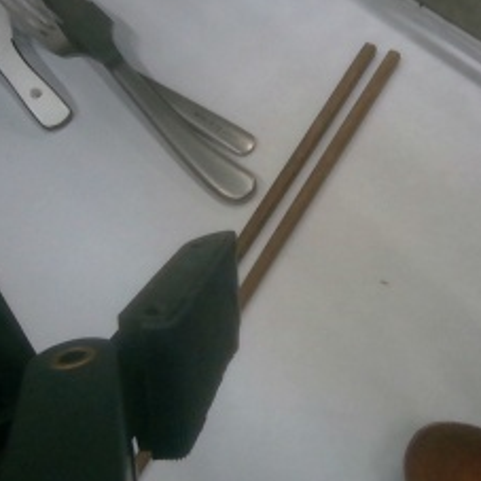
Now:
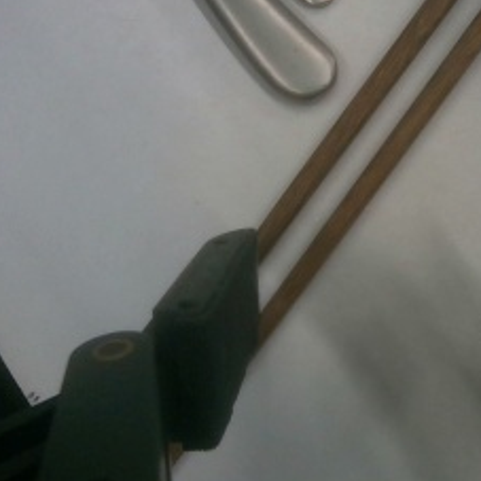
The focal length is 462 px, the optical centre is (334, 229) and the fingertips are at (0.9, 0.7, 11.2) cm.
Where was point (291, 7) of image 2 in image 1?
[226, 155]
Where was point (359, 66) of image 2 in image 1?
[269, 180]
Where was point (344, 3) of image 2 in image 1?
[257, 151]
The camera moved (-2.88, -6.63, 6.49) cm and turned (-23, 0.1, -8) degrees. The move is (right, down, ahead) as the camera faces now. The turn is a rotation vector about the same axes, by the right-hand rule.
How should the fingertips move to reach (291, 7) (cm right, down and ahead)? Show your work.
In image 1: (226, 155)
Lens distortion: small
Without the rotation = (226, 155) rotated by (23, -0.1, 8) degrees = (234, -79)
Shift in y = -79 - 7 = -86 px
Pixels from centre = -79 - 229 = -308 px
Depth = (focal length · move down - pixels from centre · move ahead) / shift = (462 · (-6.63) - (-308) · 6.49) / (-86) = (-3063.06 - (-1998.92)) / (-86) = -1064.14 / (-86) = 12.4 cm
Right of the camera = (x - centre x) · depth / focal length = (291 - 334) · 12.4 / 462 = -1.2 cm
Down from the camera = (y - centre y) · depth / focal length = (7 - 229) · 12.4 / 462 = -6.0 cm
Offset = (right, down, depth) - fingertips = (-1.2, -6.0, 12.4) - (0.9, 0.7, 11.2) = (-2.1, -6.7, 1.2) cm
Between the fingers? no
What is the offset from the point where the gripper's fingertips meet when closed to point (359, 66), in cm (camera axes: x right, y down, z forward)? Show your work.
In image 1: (269, 180)
Lens distortion: small
Without the rotation = (269, 180) rotated by (23, -0.1, 8) degrees = (282, -38)
Shift in y = -38 - 66 = -104 px
Pixels from centre = -38 - 229 = -267 px
Depth = (focal length · move down - pixels from centre · move ahead) / shift = (462 · (-6.63) - (-267) · 6.49) / (-104) = (-3063.06 - (-1732.83)) / (-104) = -1330.23 / (-104) = 12.8 cm
Right of the camera = (x - centre x) · depth / focal length = (359 - 334) · 12.8 / 462 = 0.7 cm
Down from the camera = (y - centre y) · depth / focal length = (66 - 229) · 12.8 / 462 = -4.5 cm
Offset = (right, down, depth) - fingertips = (0.7, -4.5, 12.8) - (0.9, 0.7, 11.2) = (-0.2, -5.2, 1.6) cm
Between the fingers? no
